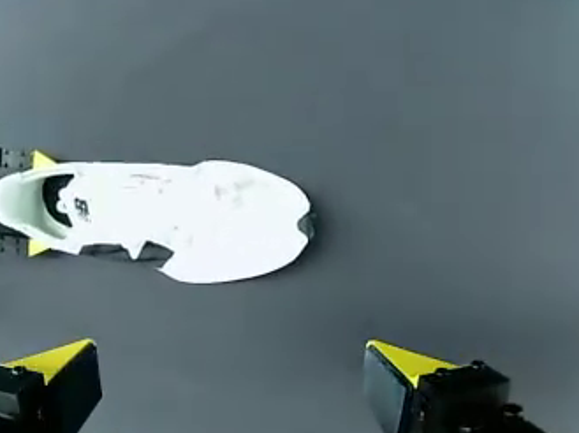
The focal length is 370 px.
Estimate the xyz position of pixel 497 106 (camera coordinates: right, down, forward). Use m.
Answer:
(0.223, -0.113, 0.335)

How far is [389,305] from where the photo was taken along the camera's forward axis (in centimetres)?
34.4

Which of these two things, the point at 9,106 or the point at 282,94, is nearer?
the point at 282,94

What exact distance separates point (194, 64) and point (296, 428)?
1.324 feet

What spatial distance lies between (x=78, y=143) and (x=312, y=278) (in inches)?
11.75

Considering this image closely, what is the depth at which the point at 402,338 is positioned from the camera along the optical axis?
13.51 inches

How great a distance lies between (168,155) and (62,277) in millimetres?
195

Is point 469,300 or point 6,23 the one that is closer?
point 469,300

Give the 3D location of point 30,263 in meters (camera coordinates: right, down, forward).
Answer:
(-0.316, 0.060, 0.373)

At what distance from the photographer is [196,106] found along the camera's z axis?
356mm

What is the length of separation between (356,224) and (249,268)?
11.1 centimetres

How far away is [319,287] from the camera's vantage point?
0.349 m

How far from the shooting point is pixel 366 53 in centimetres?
34.4

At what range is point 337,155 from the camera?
1.139 ft

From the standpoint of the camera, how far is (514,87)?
333 mm

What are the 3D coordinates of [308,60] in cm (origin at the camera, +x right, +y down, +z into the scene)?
(2.3, -15.5, 34.8)

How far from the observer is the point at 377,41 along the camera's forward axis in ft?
1.126

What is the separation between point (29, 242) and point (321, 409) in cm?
36.2

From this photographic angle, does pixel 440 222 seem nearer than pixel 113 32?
Yes

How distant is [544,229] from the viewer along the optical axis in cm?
33.1

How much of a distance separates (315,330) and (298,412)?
9.6cm
